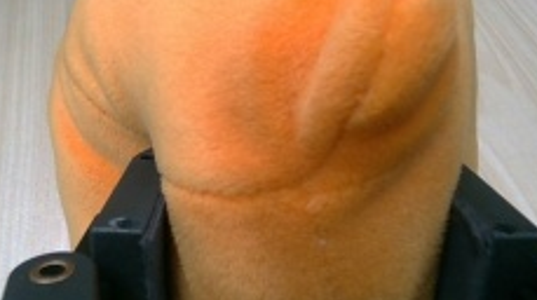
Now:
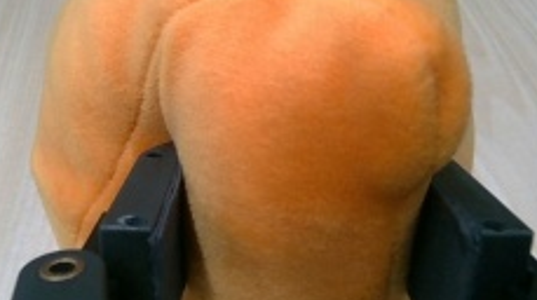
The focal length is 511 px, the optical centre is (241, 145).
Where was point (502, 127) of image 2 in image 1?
[491, 101]
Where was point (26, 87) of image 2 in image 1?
[48, 95]
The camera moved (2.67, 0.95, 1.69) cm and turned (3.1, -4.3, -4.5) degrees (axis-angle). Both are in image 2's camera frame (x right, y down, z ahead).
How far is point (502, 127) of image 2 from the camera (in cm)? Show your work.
Match in image 1: (491, 101)
Lens distortion: small
Corrected for the turn = (491, 101) rotated by (-3.1, 4.3, 4.5) degrees = (542, 150)
Shift in x = 542 - 502 = 40 px
Pixels from centre = 542 - 241 = 301 px
Depth = (focal length × move right - pixels from centre × move ahead) / shift = (511 × 2.67 - 301 × 1.69) / 40 = (1364.37 - 508.69) / 40 = 855.68 / 40 = 21.4 cm
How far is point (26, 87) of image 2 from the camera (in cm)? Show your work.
Match in image 1: (48, 95)
Lens distortion: small
Corrected for the turn = (48, 95) rotated by (-3.1, 4.3, 4.5) degrees = (95, 111)
Shift in x = 95 - 26 = 69 px
Pixels from centre = 95 - 241 = -146 px
Depth = (focal length × move right - pixels from centre × move ahead) / shift = (511 × 2.67 - (-146) × 1.69) / 69 = (1364.37 - (-246.74)) / 69 = 1611.11 / 69 = 23.3 cm
